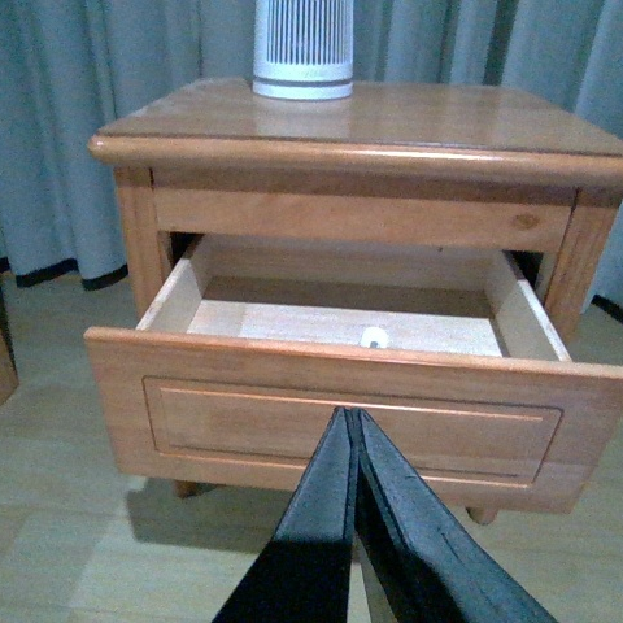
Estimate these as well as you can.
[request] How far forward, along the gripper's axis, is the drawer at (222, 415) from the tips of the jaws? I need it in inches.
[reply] 8.6 in.
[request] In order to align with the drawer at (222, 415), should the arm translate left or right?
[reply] Left.
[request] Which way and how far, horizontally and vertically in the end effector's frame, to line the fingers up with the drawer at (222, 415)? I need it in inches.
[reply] Left: 2.6 in; down: 7.2 in.
